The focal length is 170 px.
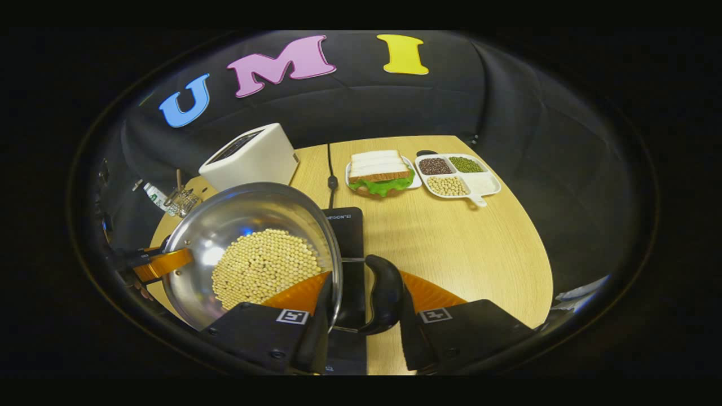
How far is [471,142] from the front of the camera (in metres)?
0.544

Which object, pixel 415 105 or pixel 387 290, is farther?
pixel 415 105

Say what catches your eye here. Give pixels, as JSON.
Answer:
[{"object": "cooktop", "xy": [345, 231]}]

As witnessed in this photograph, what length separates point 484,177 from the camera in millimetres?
274

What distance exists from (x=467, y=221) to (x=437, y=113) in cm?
48.0

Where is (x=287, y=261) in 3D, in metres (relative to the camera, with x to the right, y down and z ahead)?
(-0.084, 0.059, 0.176)

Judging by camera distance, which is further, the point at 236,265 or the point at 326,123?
the point at 326,123

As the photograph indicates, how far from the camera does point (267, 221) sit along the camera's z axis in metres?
0.200

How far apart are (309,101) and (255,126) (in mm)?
234

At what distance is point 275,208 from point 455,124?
0.668 meters

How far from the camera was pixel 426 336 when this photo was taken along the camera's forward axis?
1.83 inches

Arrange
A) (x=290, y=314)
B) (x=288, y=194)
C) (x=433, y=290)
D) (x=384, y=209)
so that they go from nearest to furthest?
(x=290, y=314), (x=433, y=290), (x=288, y=194), (x=384, y=209)

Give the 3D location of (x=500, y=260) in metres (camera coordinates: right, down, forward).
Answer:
(0.208, 0.075, 0.176)

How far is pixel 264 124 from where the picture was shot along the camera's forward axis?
1.432 ft

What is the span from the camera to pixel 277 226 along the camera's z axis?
200 millimetres

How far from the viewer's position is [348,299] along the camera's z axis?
15.3cm

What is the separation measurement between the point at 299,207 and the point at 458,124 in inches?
26.07

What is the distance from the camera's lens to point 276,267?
0.560ft
